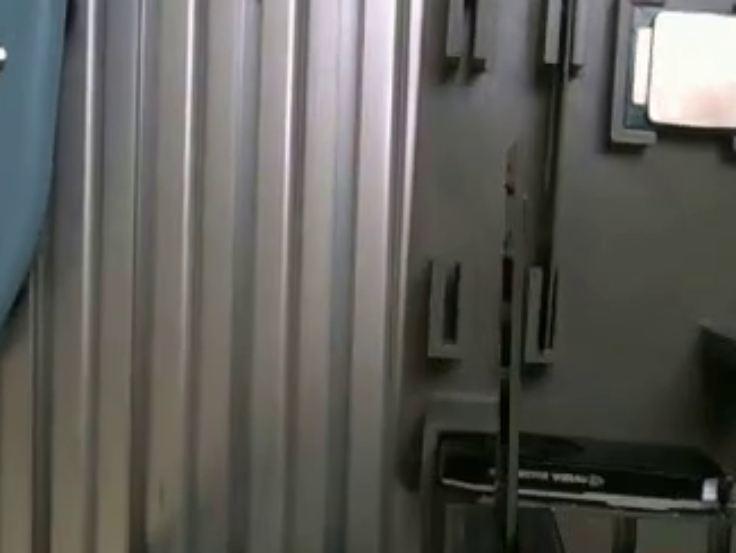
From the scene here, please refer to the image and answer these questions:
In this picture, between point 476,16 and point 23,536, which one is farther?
point 23,536

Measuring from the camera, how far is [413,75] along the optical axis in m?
0.353

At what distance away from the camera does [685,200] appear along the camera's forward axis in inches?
13.46

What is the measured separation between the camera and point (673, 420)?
34.6 cm

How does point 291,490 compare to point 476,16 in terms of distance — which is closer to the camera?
point 476,16

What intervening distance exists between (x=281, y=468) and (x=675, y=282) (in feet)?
0.569

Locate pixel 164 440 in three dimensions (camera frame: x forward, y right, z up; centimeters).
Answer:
(36.4, -8.1, -6.6)

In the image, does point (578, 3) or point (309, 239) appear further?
point (309, 239)

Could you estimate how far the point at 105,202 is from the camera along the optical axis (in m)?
0.362

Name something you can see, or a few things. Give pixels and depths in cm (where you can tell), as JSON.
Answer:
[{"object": "silver processor", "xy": [698, 71], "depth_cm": 32.6}, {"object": "ram", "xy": [508, 343]}, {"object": "grey holder fixture", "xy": [608, 248], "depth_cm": 34.4}]

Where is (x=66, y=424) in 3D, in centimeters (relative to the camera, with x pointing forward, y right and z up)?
(36.6, -12.1, -6.0)

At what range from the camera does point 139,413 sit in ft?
1.196

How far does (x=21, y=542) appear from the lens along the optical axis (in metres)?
0.368

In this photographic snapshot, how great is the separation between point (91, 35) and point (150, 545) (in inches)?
8.10

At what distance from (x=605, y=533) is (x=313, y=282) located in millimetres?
157

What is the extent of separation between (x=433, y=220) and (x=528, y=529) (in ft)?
0.721

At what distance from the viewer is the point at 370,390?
0.358 meters

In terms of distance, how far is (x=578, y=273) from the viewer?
34.6 centimetres
